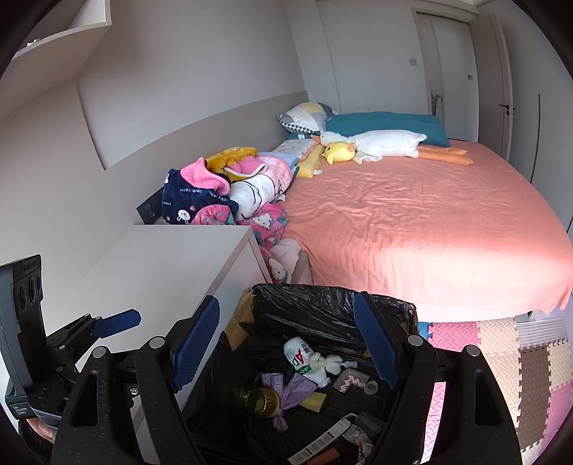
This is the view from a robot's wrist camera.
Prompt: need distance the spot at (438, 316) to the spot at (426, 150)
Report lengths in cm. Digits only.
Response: 106.8

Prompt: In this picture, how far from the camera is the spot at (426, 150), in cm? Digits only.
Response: 117.8

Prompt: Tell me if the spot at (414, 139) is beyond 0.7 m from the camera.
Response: Yes.

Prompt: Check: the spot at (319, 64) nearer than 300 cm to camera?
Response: Yes.

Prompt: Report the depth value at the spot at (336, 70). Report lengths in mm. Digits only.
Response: 2002

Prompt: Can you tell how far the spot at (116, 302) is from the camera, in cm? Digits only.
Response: 33.3

